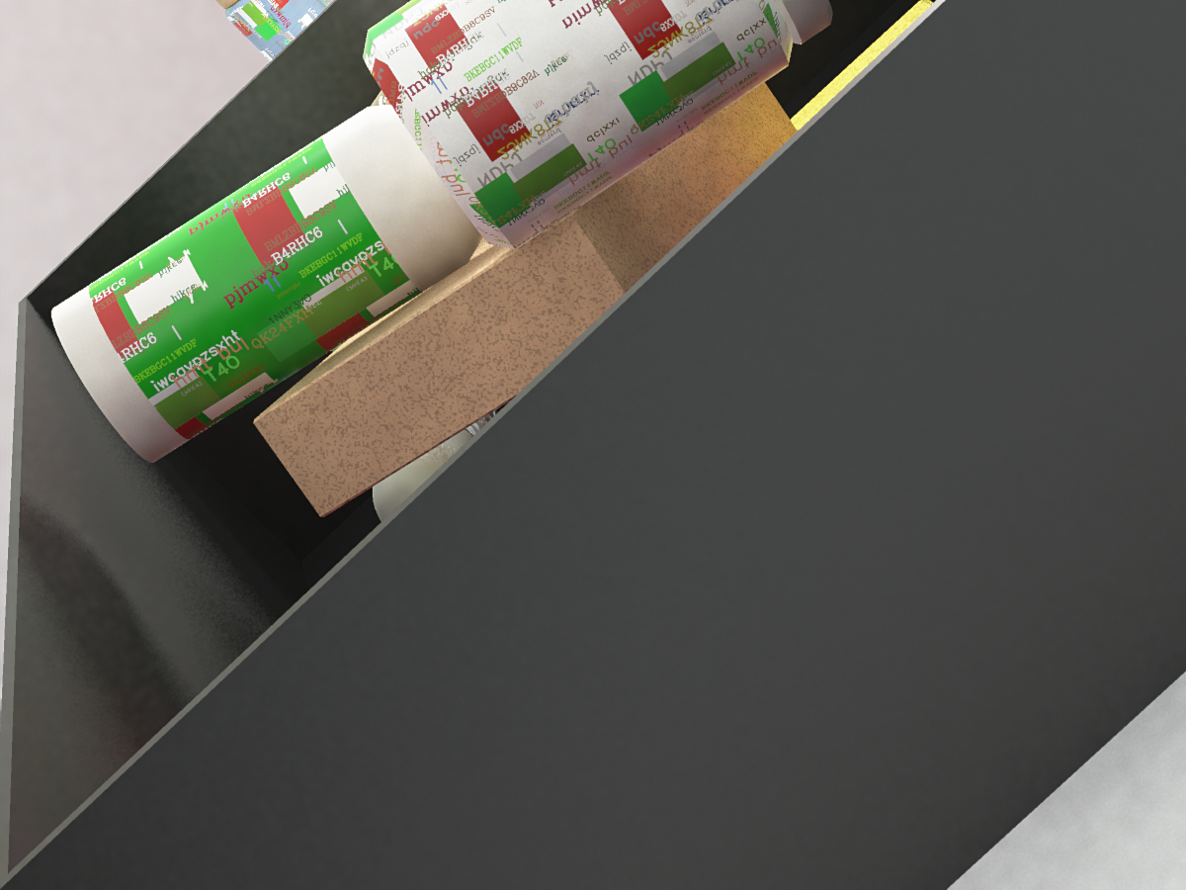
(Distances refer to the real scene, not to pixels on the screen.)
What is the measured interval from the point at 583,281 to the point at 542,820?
0.254 m

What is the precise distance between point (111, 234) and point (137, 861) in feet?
1.955

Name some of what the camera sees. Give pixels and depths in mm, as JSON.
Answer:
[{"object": "bottle", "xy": [264, 283], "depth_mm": 1007}]

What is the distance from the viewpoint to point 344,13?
127.2 cm

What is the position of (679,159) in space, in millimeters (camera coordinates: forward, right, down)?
(1027, 29, -96)

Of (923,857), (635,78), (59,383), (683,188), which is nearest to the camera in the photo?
(923,857)

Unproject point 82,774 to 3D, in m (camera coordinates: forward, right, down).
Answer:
(0.833, -0.140, 0.090)

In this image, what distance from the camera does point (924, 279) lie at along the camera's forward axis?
0.716 m

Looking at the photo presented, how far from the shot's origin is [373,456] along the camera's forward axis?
996 mm

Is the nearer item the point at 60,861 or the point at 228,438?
the point at 60,861

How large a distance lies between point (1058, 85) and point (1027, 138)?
1.4 centimetres

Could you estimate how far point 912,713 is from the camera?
0.747 meters

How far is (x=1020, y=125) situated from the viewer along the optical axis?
0.710 m

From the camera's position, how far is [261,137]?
1281 mm

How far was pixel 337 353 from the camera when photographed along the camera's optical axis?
3.423 feet

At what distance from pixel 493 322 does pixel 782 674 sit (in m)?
0.257

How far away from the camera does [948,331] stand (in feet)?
2.366
